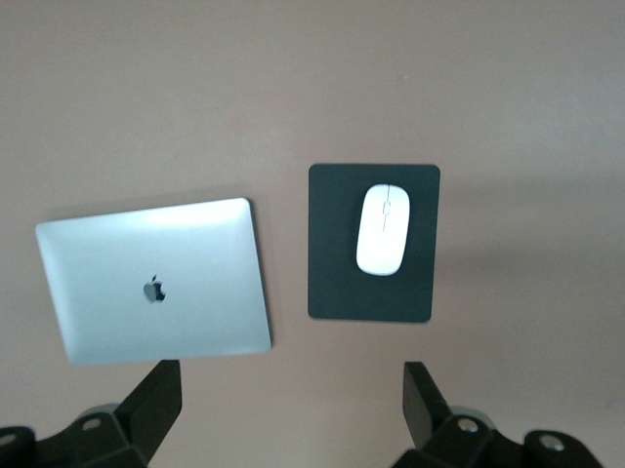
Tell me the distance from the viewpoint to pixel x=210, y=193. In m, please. 0.498
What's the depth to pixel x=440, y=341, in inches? 20.1
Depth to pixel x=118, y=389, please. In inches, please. 22.0
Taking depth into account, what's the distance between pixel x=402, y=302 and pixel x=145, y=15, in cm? 49.1
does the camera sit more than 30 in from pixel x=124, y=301 no
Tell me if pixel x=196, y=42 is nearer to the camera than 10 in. no
